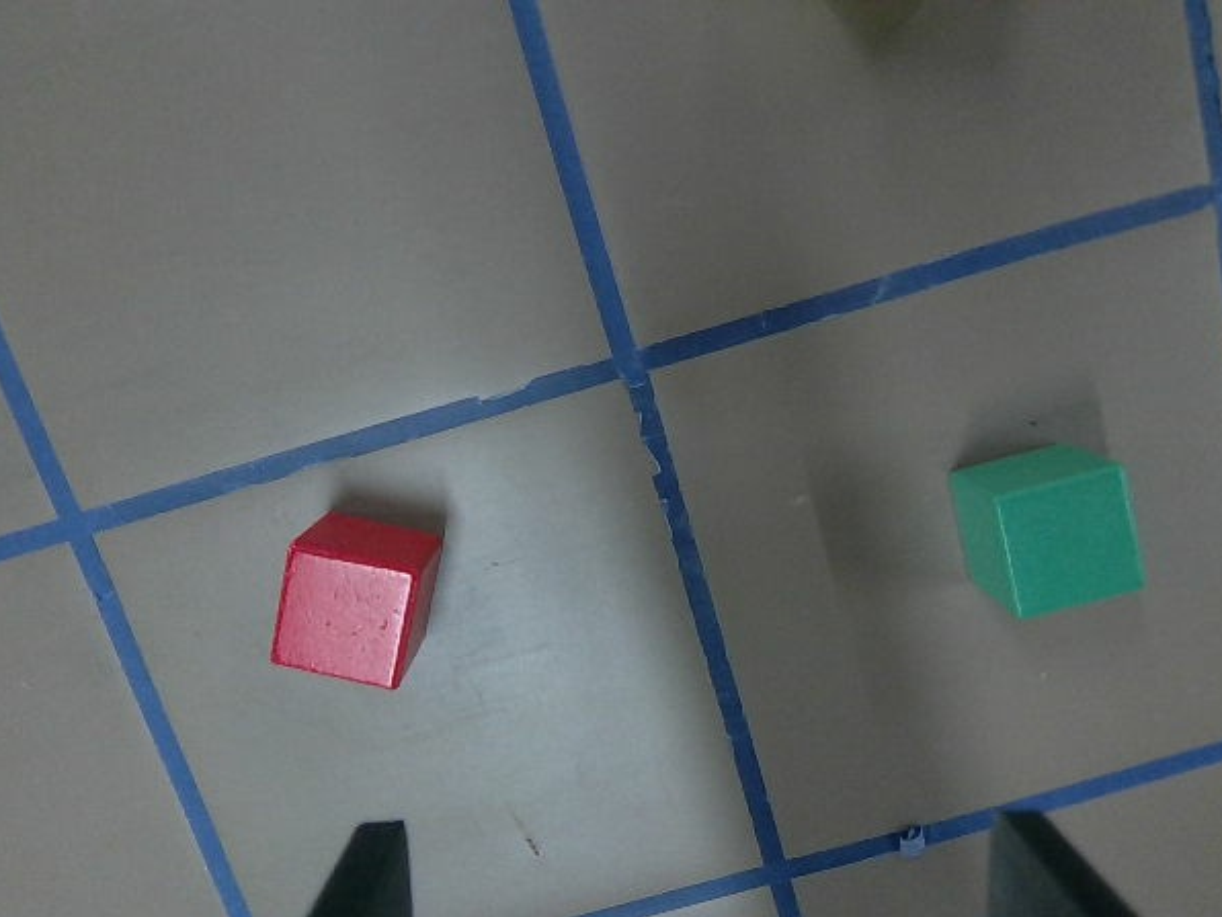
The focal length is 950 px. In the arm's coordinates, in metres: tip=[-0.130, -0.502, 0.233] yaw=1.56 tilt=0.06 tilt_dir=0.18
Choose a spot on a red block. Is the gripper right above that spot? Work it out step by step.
Red block: pixel (359, 575)
Going straight down, the gripper lands at: (645, 535)
Offset right in the image ≈ -0.106 m
Offset up in the image ≈ -0.001 m
Image right, in the arm's axes = (cos(yaw), sin(yaw)) = (cos(1.56), sin(1.56)) = (0.011, 1.000)
Image up, in the arm's axes = (-sin(yaw), cos(yaw)) = (-1.000, 0.011)
Move = offset right · image right + offset up · image up = -0.106 · (0.011, 1.000) + (-0.001) · (-1.000, 0.011) = (0.000, -0.106) m
Goal = tip + move = (-0.130, -0.502) + (0.000, -0.106) = (-0.130, -0.608) m
Length of the move = √(0.000² + (-0.106)²) = 0.106 m
Lined up (within 0.02 m)? 0.106 ≥ 0.02, so no
